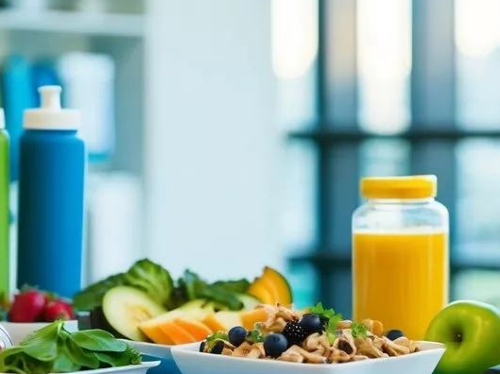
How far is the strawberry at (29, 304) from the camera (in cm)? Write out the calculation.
Edges: (10, 305), (45, 305)
Real size ≈ 4.3 cm
Apparent size = 45 - 10 = 35 px
Focal length ≈ 1390 px
Depth = focal length × real size / apparent size = 1390 × 4.3 / 35 = 170.8 cm
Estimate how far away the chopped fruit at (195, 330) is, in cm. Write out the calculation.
Edges: (178, 327), (212, 330)
Real size ≈ 3.9 cm
Apparent size = √((212 - 178)² + (330 - 327)²) = 34 px
Depth = focal length × real size / apparent size = 1390 × 3.9 / 34 = 159.4 cm
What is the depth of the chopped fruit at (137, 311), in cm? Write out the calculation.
Edges: (102, 301), (146, 337)
Real size ≈ 6.8 cm
Apparent size = √((146 - 102)² + (337 - 301)²) = 57 px
Depth = focal length × real size / apparent size = 1390 × 6.8 / 57 = 165.8 cm
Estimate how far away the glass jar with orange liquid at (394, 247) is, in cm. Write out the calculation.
Edges: (411, 175), (411, 338)
Real size ≈ 19.4 cm
Apparent size = 338 - 175 = 163 px
Depth = focal length × real size / apparent size = 1390 × 19.4 / 163 = 165.4 cm
